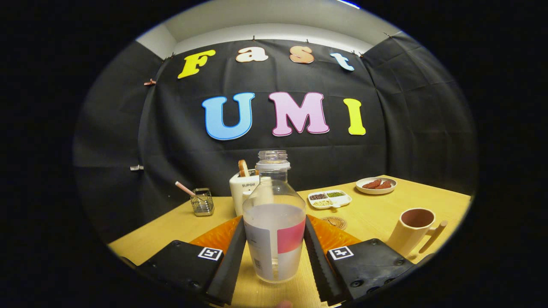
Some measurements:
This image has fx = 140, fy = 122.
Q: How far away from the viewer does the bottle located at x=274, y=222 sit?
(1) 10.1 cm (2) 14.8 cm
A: 1
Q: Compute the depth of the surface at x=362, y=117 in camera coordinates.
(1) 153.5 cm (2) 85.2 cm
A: 2
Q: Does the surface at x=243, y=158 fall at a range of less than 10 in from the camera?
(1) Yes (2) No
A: 2
